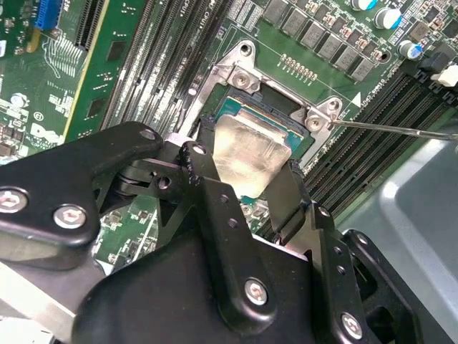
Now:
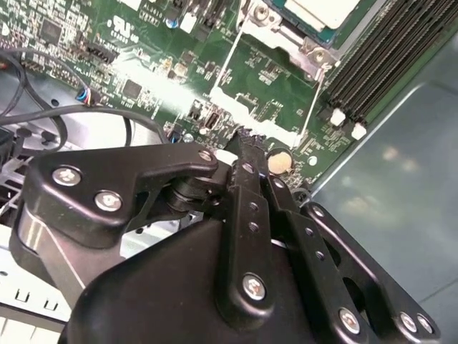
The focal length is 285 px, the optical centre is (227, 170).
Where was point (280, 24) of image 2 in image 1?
hidden
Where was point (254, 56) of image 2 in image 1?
hidden
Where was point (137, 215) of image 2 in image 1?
on the gripper
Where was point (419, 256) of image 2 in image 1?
out of view
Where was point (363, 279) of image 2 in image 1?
on the gripper
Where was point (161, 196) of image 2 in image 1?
on the gripper
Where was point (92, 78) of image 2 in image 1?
hidden
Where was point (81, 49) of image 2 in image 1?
hidden
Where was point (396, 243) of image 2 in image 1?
out of view
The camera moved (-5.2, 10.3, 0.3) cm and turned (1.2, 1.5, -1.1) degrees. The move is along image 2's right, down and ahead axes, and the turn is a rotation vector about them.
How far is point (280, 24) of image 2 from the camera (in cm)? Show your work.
Same point in image 1: hidden, so can't triangulate
Estimated depth ≈ 17.3 cm
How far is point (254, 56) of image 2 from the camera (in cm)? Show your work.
Same point in image 1: hidden, so can't triangulate
Estimated depth ≈ 18.8 cm
